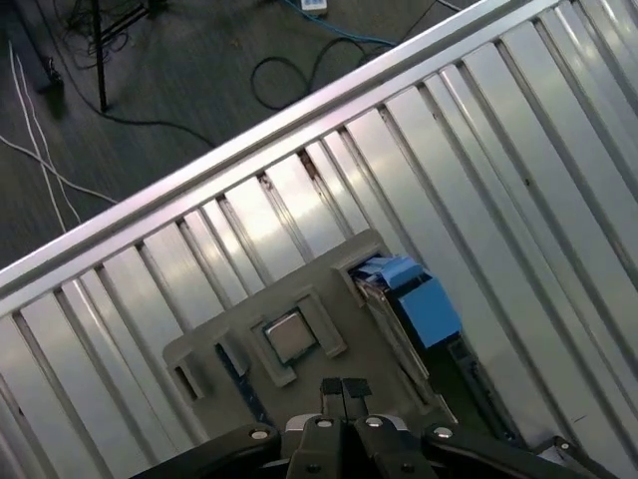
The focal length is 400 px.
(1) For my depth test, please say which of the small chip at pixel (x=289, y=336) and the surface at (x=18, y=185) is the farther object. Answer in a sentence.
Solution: I'd go with the surface at (x=18, y=185).
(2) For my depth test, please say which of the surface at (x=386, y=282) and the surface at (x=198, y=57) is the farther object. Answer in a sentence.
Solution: I'd go with the surface at (x=198, y=57).
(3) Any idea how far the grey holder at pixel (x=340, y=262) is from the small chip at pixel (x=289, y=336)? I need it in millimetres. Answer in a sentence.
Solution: They're about 72 millimetres apart.
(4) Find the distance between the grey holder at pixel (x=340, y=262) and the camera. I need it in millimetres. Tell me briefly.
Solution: Approximately 322 millimetres.
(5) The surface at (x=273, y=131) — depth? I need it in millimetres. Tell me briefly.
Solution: 340 millimetres or so.
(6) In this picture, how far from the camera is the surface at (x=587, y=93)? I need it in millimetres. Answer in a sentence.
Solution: The camera is 345 millimetres from the surface at (x=587, y=93).
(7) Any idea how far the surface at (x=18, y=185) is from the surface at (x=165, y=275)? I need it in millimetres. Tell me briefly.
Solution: 1163 millimetres or so.
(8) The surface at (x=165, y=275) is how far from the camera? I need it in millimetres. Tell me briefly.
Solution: 337 millimetres or so.
